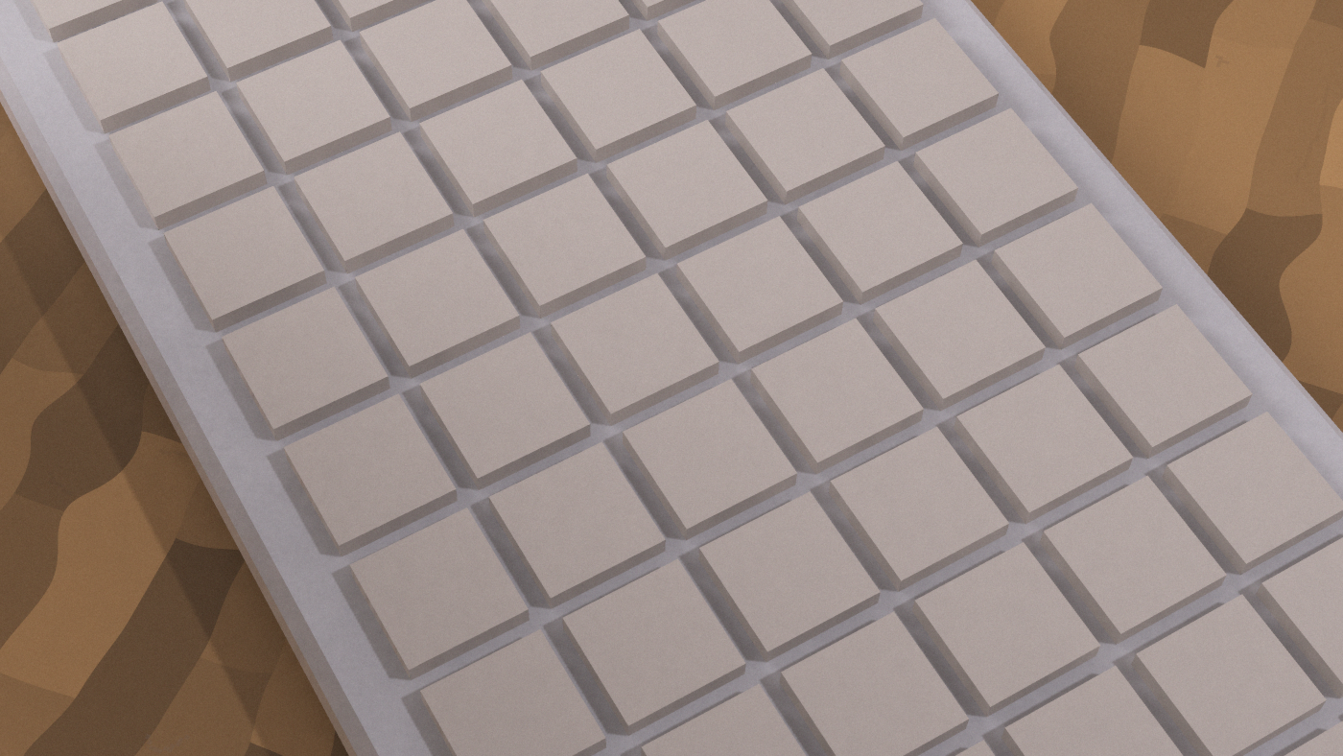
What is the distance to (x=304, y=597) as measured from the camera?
26.3 centimetres

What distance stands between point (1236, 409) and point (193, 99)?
5.85 inches

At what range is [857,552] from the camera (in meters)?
0.268

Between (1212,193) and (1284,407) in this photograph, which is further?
(1212,193)

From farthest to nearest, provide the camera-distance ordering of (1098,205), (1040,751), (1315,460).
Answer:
(1098,205) > (1315,460) > (1040,751)

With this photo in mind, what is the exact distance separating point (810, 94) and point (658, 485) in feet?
0.218

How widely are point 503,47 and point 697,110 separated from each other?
0.030m

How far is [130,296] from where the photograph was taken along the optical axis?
28.6 cm

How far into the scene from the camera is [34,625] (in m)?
0.276

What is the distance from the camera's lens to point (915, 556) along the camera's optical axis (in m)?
0.264

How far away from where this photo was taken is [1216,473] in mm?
271

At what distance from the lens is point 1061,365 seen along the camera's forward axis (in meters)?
0.283

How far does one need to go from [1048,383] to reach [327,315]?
94 mm

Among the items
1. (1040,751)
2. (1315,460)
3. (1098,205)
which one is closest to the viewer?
(1040,751)

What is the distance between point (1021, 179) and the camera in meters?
0.295

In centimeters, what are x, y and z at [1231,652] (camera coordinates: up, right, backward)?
(-3.3, 6.7, -25.8)

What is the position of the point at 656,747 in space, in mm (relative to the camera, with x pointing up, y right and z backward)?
(-43, -2, -250)

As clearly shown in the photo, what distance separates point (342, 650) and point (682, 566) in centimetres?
4.2

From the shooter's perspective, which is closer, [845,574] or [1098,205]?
[845,574]

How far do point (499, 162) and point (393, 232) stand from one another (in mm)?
18

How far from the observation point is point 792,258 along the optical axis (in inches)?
11.33

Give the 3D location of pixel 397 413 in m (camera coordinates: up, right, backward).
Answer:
(-0.004, -0.035, -0.274)
